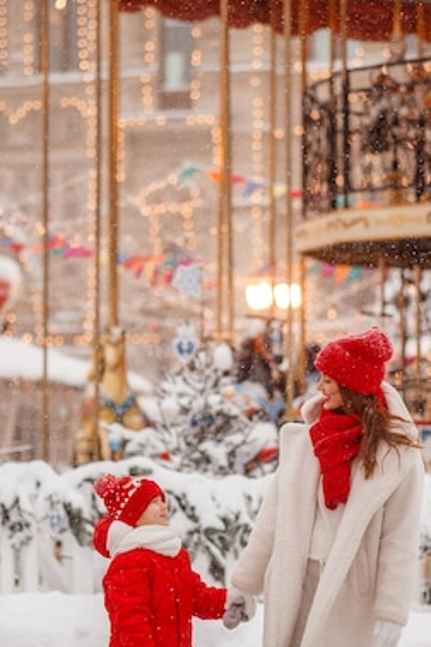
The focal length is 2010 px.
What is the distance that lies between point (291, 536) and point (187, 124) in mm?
38005

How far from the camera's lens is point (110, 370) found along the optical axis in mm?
16064

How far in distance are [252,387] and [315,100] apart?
2.59 metres

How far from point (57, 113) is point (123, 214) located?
9.57 feet

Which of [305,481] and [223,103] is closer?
[305,481]

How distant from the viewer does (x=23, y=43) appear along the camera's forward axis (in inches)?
1803

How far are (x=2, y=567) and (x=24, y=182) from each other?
34.0 meters

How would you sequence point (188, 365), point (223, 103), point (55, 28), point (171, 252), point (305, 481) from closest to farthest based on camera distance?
point (305, 481), point (188, 365), point (223, 103), point (171, 252), point (55, 28)

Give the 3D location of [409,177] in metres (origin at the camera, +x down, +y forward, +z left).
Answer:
(-1.44, 19.76, -1.91)

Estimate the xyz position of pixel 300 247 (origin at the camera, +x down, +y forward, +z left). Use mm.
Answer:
(-672, 17752, -748)

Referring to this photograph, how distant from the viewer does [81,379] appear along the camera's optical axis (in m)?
32.4

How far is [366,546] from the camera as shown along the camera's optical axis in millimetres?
6769

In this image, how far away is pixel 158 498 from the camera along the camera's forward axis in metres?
7.16

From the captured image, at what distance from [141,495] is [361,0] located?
1510 cm

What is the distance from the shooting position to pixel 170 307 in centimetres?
3971

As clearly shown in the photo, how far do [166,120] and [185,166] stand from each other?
225cm

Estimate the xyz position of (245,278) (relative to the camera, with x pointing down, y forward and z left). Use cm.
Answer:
(-92, 4084, -61)

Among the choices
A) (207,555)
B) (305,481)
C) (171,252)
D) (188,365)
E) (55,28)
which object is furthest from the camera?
(55,28)

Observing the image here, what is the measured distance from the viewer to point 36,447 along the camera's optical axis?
120 ft

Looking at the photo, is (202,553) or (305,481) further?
(202,553)

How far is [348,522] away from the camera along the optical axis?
22.0ft

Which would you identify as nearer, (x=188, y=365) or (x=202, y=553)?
(x=202, y=553)

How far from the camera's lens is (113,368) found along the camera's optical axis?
16.0 m
